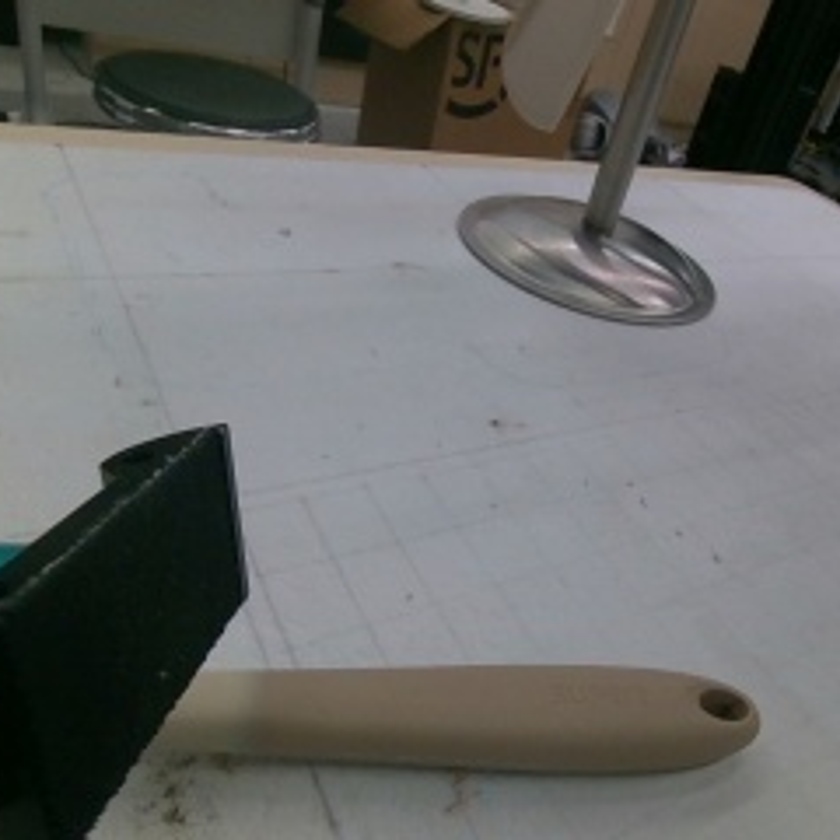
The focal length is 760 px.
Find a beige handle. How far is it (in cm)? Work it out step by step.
Position in the image: (551, 719)
Edges: (456, 670), (456, 768)
Apparent size = 768 - 670 = 98 px
Actual size: about 2.0 cm
Depth = focal length * actual size / apparent size = 760 * 2.0 / 98 = 15.5 cm
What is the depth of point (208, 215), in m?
0.347
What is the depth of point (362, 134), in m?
1.918
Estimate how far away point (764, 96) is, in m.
2.239
